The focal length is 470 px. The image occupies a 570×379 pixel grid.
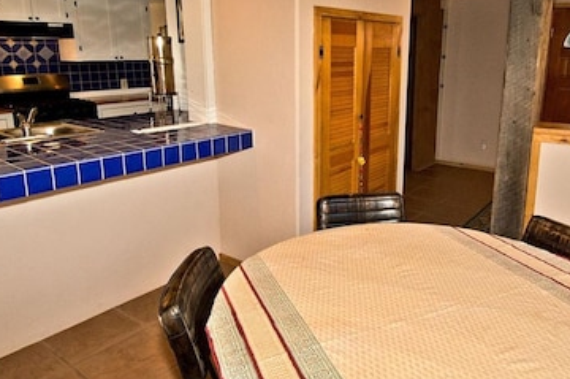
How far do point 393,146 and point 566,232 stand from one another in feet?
6.27

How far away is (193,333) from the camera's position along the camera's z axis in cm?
143

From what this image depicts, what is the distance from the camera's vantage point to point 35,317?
2.65m

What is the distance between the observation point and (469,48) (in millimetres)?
5388

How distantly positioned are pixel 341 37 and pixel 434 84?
3.05m

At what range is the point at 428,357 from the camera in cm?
120

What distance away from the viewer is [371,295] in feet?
4.90

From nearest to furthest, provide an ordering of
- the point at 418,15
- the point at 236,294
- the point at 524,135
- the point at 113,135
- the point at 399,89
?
1. the point at 236,294
2. the point at 524,135
3. the point at 113,135
4. the point at 399,89
5. the point at 418,15

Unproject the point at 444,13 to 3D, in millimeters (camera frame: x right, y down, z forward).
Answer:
(1963, -2162, 5411)

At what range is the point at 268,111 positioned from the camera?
2937 mm

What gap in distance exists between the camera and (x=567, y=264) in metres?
1.66

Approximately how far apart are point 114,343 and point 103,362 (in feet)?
0.49

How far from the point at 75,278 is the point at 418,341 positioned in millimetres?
2116

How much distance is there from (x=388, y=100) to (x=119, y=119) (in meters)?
1.98

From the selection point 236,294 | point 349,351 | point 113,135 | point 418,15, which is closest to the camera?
point 349,351

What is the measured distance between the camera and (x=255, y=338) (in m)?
1.33

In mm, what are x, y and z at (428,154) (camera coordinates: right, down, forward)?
(1830, -447, 5753)

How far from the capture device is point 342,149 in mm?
3151

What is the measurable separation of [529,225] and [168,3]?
2.87 m

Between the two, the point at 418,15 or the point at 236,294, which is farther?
the point at 418,15

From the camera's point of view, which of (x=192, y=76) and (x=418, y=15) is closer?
(x=192, y=76)

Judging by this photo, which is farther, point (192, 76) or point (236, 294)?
point (192, 76)

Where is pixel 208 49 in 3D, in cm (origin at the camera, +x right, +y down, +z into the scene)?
(-50, -94, 314)
